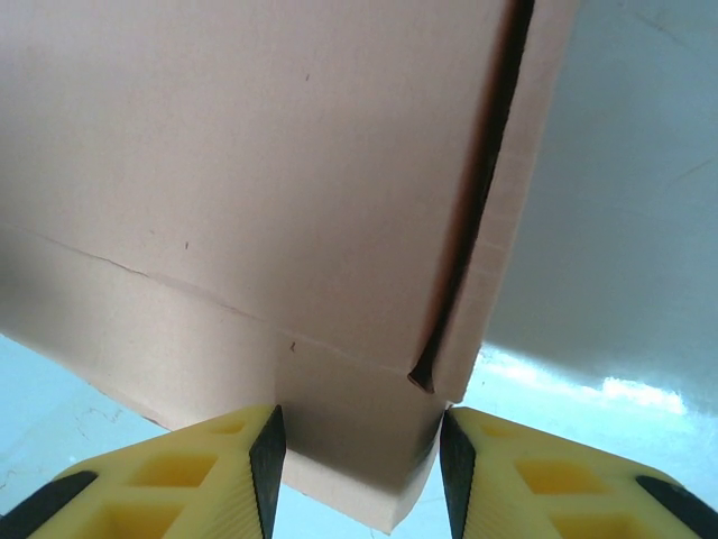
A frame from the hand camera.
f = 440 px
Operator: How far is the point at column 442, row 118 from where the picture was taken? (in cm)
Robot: 6.5 centimeters
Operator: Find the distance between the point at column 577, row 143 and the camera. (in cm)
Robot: 9.3 centimeters
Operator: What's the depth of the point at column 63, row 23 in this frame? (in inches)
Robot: 3.8 inches
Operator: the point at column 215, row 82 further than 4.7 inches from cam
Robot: No
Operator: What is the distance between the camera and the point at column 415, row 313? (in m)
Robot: 0.072 meters
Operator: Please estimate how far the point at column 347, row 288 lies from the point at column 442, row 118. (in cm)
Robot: 3.1 centimeters
